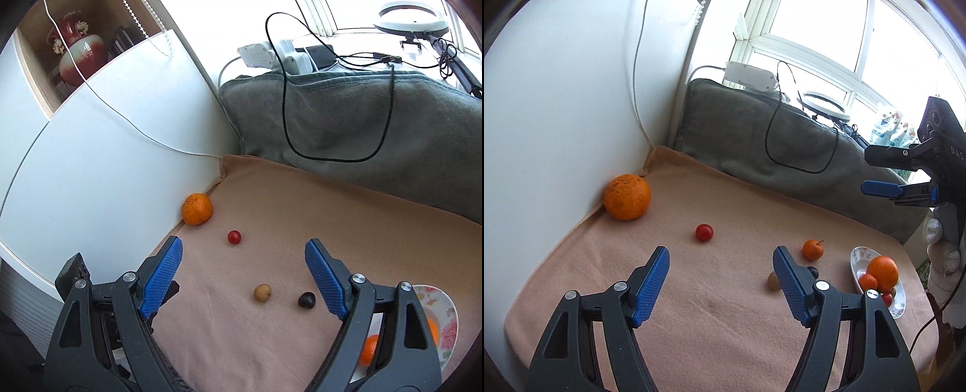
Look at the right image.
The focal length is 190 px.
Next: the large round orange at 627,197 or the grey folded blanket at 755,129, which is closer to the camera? The large round orange
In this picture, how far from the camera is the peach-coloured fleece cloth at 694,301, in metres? 0.176 m
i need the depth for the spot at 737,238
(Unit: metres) 0.277 m
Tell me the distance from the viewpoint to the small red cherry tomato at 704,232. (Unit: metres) 0.250 m
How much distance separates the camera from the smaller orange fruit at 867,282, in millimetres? 211 mm
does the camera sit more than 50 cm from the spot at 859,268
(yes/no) No
